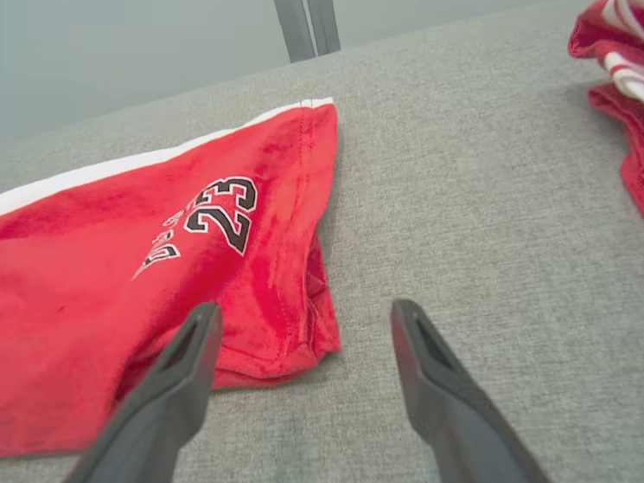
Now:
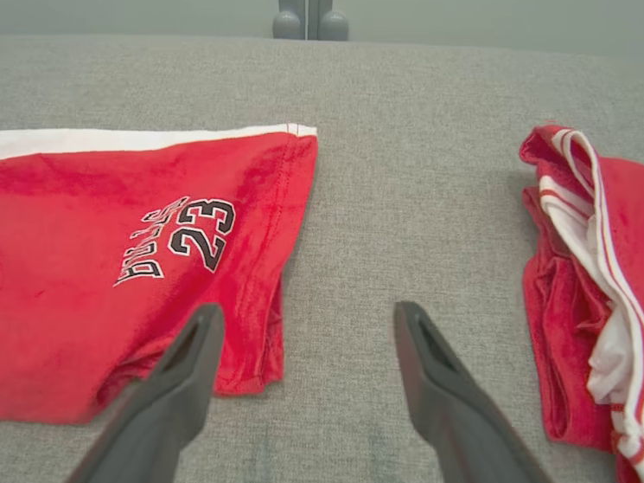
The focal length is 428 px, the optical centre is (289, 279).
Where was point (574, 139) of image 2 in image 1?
[634, 4]
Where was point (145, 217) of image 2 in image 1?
[167, 221]
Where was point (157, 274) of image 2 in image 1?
[174, 255]
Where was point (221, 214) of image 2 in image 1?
[240, 190]
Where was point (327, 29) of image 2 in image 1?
hidden
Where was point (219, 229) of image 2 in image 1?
[241, 205]
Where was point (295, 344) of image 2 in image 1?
[350, 313]
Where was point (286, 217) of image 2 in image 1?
[314, 183]
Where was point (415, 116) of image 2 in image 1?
[439, 71]
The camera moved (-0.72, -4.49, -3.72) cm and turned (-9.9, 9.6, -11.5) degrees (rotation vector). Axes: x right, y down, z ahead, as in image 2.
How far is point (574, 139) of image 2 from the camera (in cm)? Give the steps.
In image 1: (634, 4)
Lens distortion: too large to triangulate
Depth ≈ 19.8 cm
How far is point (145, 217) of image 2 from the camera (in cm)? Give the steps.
In image 1: (167, 221)
Lens distortion: small
Corrected for the turn = (167, 221) rotated by (9.9, -9.6, 11.5) degrees = (101, 103)
Parallax in y = 103 − 217 = -114 px
Pixels from centre = 103 − 279 = -176 px
Depth = (focal length × move down − pixels from centre × move ahead) ÷ parallax = (428 × (-4.49) − (-176) × (-3.72)) ÷ (-114) = (-1921.72 − 654.72) ÷ (-114) = -2576.44 ÷ (-114) = 22.6 cm
